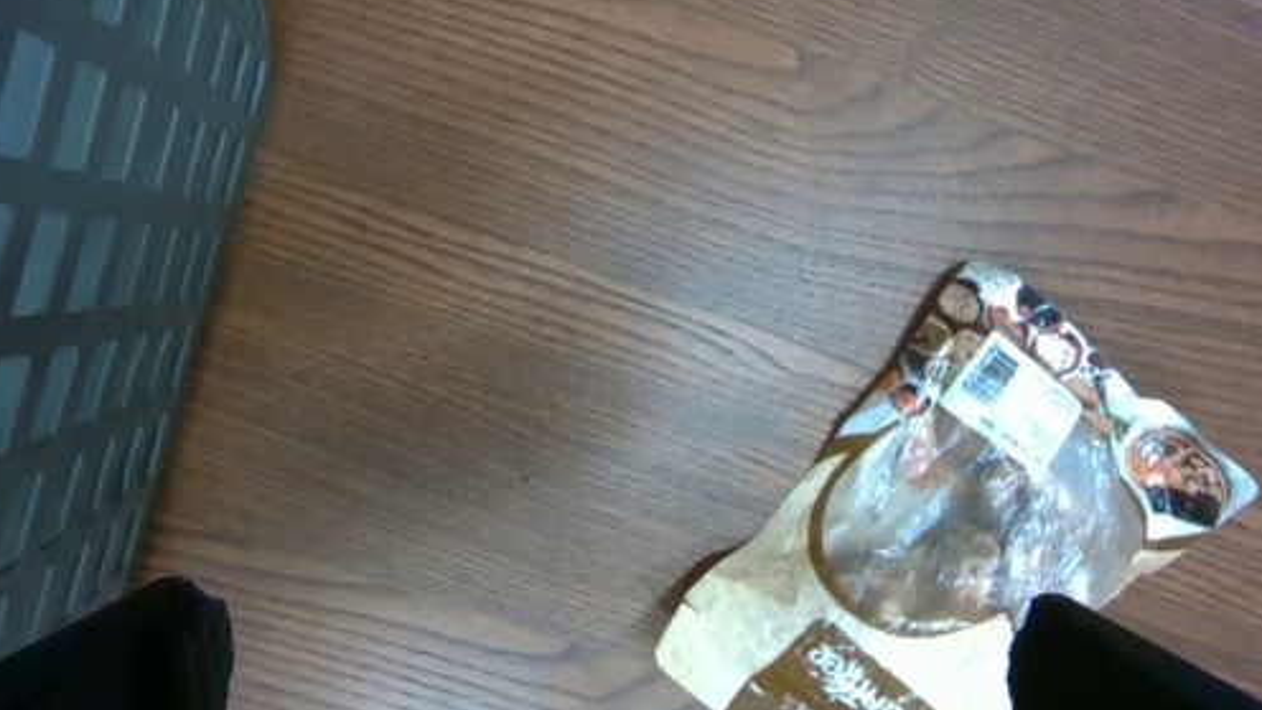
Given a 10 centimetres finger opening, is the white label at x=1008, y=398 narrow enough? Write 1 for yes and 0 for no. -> 1
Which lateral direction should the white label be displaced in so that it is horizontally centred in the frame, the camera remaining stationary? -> left
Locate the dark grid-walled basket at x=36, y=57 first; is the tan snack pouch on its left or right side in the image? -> right
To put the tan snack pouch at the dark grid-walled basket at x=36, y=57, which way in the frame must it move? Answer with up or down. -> up
